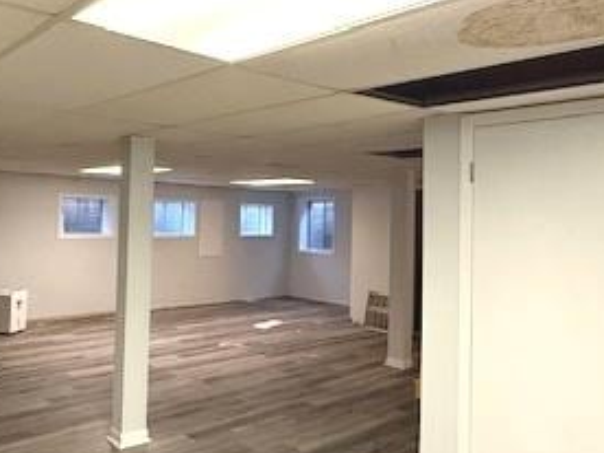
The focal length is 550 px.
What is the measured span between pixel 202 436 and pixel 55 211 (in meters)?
4.93

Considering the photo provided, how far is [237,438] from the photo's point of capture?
13.0 ft

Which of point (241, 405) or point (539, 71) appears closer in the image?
point (539, 71)

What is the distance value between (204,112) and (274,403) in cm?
286

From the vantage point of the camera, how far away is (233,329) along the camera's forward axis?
770cm

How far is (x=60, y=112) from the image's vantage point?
2799 millimetres

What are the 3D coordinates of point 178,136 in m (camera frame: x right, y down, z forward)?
(-0.89, -0.63, 3.74)

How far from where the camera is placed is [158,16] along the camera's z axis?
60.9 inches

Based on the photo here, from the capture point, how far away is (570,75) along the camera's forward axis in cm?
248

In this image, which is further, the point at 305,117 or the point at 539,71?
the point at 305,117

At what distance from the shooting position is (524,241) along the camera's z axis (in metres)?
2.86

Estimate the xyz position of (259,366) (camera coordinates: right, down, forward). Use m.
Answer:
(-0.51, 1.47, 5.92)

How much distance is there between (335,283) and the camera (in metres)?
10.3

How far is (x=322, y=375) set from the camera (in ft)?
18.9

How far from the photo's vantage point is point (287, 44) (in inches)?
69.9

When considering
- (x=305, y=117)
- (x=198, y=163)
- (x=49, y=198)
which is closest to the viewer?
(x=305, y=117)

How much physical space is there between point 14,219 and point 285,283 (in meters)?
5.36

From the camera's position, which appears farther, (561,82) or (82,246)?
(82,246)

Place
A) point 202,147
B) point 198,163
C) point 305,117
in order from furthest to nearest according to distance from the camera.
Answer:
point 198,163 → point 202,147 → point 305,117

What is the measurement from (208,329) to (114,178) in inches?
102

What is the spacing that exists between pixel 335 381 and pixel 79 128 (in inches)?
139

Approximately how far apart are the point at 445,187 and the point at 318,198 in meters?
7.58

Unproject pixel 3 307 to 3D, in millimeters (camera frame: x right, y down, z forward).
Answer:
(-3867, 1041, 6627)
